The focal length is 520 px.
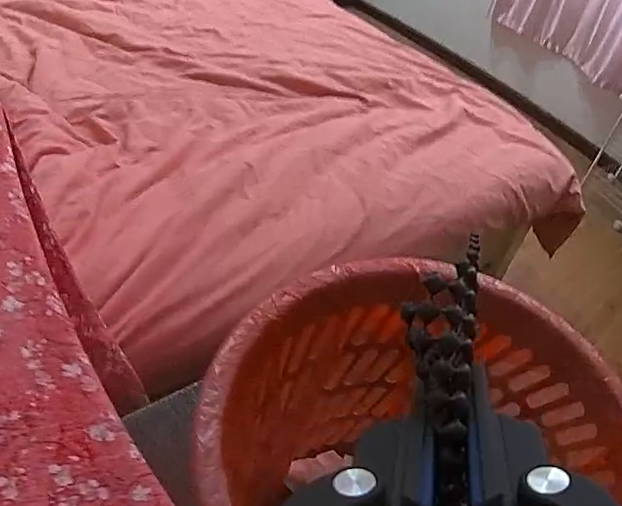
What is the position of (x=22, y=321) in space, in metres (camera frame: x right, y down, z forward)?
(-0.161, 0.035, 0.248)

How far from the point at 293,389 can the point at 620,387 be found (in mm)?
224

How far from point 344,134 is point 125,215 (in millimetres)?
424

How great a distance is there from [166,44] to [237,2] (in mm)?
363

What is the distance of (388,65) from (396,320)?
3.255 ft

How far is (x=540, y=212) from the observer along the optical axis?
100.8cm

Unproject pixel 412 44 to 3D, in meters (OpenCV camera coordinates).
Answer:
(0.525, -1.176, 2.710)

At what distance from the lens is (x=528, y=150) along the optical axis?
1020 millimetres

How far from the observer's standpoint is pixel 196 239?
65.7cm

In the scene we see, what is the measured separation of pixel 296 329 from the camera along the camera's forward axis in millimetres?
318

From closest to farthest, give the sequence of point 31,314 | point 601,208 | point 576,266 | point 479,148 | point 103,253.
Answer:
point 31,314 < point 103,253 < point 479,148 < point 576,266 < point 601,208

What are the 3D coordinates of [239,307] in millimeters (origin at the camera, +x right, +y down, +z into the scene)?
(-88, 64, 621)

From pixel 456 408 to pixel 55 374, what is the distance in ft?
0.686

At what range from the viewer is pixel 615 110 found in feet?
6.315

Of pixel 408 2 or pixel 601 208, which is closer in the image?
pixel 601 208

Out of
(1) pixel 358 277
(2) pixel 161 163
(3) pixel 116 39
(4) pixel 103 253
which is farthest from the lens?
(3) pixel 116 39

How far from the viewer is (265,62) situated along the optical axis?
1.103 m

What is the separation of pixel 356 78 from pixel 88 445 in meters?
1.023

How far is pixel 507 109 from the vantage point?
44.50 inches

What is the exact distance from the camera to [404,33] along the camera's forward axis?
272.6 cm

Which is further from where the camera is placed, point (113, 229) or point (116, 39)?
point (116, 39)

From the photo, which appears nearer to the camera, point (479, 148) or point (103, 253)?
point (103, 253)

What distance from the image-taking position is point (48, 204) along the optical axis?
618 mm
